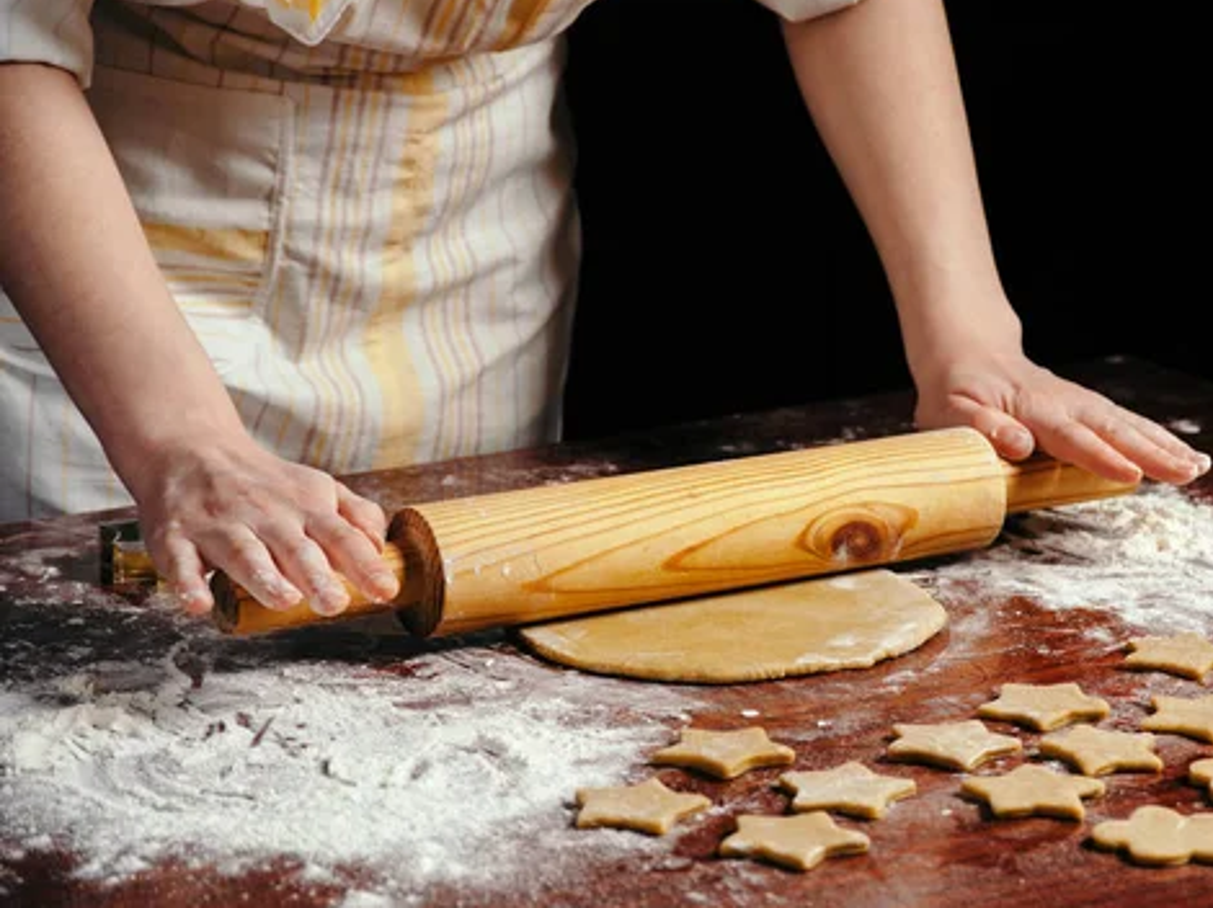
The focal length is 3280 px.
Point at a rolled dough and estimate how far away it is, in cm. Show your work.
Position in the image: (749, 633)
Edges: (532, 648), (945, 612)
Apparent span = sqrt((945 - 532)^2 + (648 - 612)^2) = 415 px
Physical span ≈ 18.8 cm
Distance from the camera = focal length * physical span / apparent span = 3280 * 18.8 / 415 = 148.6 cm
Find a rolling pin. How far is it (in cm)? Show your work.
Position in the image: (692, 530)
Edges: (220, 607), (1118, 483)
Apparent span = sqrt((1118 - 220)^2 + (607 - 483)^2) = 907 px
Physical span ≈ 42.1 cm
Distance from the camera = focal length * physical span / apparent span = 3280 * 42.1 / 907 = 152.2 cm
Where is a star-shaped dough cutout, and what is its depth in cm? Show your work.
Position in the image: (791, 839)
Edges: (721, 842), (868, 839)
Apparent span = sqrt((868 - 721)^2 + (842 - 839)^2) = 147 px
Physical span ≈ 5.7 cm
Distance from the camera = focal length * physical span / apparent span = 3280 * 5.7 / 147 = 127.2 cm
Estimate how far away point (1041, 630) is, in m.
1.504
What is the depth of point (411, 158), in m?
1.781
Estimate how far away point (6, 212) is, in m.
1.533
